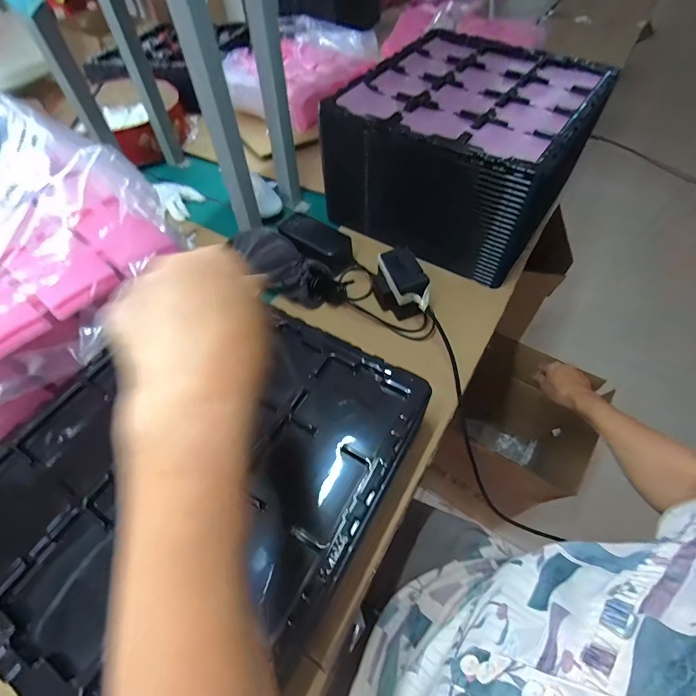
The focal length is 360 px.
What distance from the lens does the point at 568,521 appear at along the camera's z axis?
3.099 feet

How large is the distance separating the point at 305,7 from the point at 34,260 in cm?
109.8

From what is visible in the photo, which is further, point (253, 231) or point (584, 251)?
point (584, 251)

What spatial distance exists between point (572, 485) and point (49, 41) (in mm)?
1094

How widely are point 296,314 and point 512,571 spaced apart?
41.7cm

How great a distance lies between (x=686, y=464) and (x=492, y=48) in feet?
2.287

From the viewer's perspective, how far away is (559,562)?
273mm

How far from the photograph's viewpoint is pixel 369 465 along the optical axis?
0.335m

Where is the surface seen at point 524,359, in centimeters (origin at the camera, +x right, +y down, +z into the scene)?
(40.2, 2.6, 82.7)

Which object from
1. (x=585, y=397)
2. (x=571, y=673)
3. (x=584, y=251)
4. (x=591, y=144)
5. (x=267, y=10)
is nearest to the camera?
(x=571, y=673)

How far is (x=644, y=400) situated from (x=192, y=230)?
1.605m

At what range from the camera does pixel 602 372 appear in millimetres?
1451

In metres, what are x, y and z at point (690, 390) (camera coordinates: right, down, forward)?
(1.206, 0.149, 1.279)

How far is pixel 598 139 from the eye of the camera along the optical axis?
190.6 cm

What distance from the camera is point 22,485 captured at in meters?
0.332

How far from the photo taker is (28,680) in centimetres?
25.9

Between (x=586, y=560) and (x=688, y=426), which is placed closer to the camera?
(x=586, y=560)

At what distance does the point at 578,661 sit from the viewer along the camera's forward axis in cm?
20.0

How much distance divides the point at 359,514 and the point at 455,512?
87.9 centimetres

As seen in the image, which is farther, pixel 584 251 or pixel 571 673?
pixel 584 251

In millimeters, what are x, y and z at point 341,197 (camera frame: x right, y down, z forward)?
(-11, -258, 624)

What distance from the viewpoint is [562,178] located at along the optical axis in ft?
1.480

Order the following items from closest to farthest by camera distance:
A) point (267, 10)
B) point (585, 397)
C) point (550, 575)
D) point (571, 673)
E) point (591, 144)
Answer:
point (571, 673)
point (550, 575)
point (267, 10)
point (585, 397)
point (591, 144)
